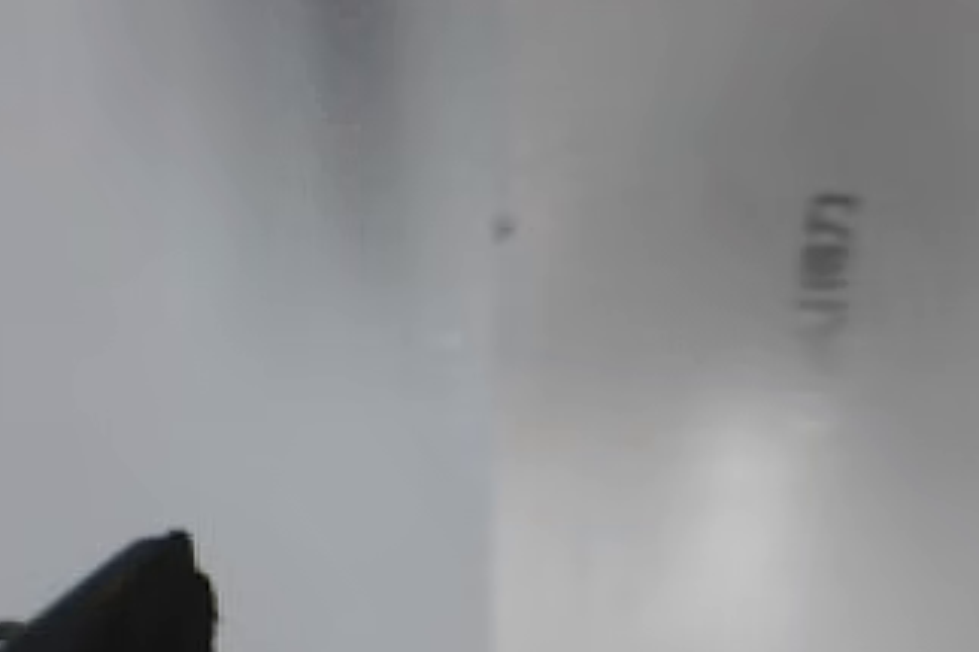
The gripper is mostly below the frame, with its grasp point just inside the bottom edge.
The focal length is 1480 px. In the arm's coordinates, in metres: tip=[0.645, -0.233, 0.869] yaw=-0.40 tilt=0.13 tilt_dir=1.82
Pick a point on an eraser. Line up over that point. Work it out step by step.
Eraser: at (838, 256)
Going straight down, the gripper lands at: (668, 440)
Offset right in the image ≈ 0.016 m
Offset up in the image ≈ 0.021 m
Image right, in the arm's axes = (cos(yaw), sin(yaw)) = (cos(-0.40), sin(-0.40)) = (0.921, -0.389)
Image up, in the arm's axes = (-sin(yaw), cos(yaw)) = (0.389, 0.921)
Move = offset right × image right + offset up × image up = 0.016 × (0.921, -0.389) + 0.021 × (0.389, 0.921) = (0.023, 0.013) m
Goal = tip + move = (0.645, -0.233) + (0.023, 0.013) = (0.668, -0.220) m
Length of the move = √(0.023² + 0.013²) = 0.026 m
Lined up before the move (within 0.02 m)? 0.026 ≥ 0.02, so no
